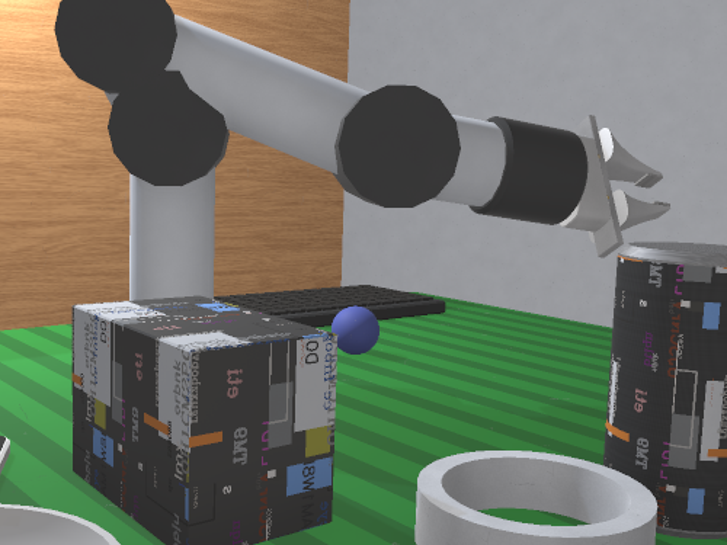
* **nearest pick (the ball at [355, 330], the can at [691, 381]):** can
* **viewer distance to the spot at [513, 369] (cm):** 67.7
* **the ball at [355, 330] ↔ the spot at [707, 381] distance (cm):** 36.4
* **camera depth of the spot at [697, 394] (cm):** 35.9
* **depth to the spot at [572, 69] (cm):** 280.5
